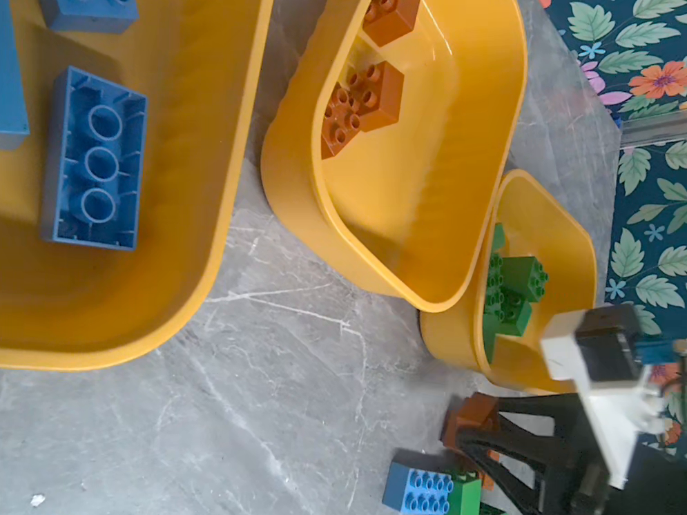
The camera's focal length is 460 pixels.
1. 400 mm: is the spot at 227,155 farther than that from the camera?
nope
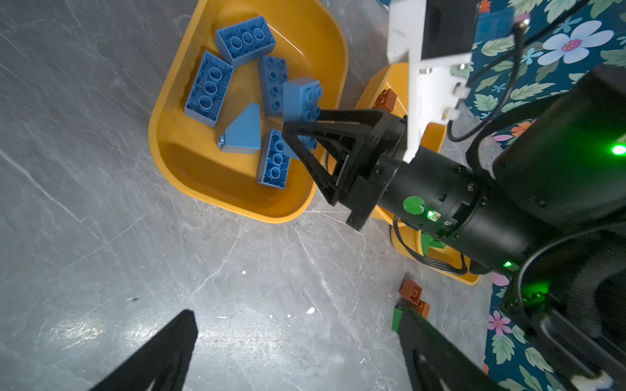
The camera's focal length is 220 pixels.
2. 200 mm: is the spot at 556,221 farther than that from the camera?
nope
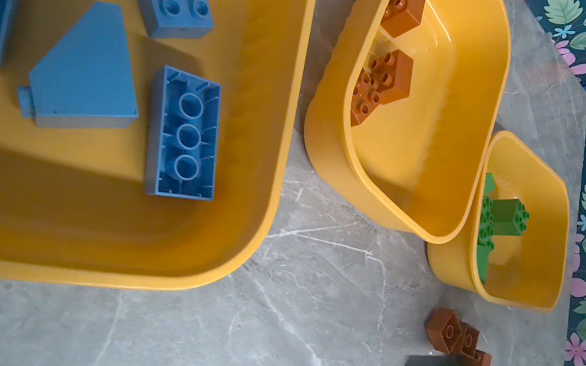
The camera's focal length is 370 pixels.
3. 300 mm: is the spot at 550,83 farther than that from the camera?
yep
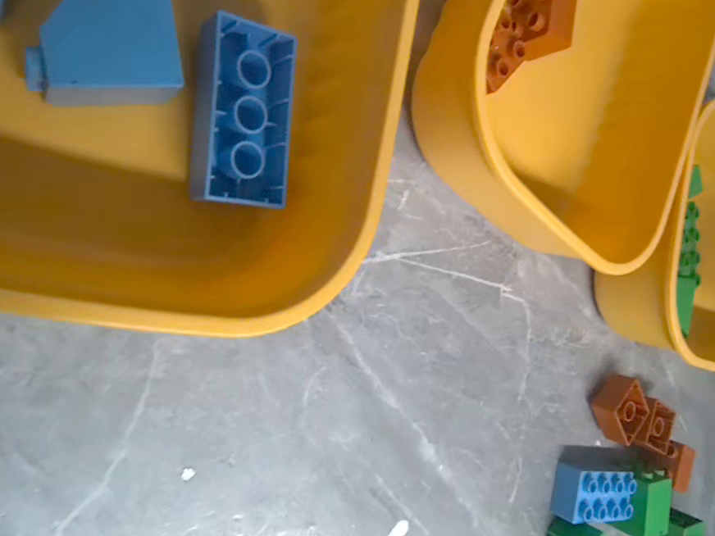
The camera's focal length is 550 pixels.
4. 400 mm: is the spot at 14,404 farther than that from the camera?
nope
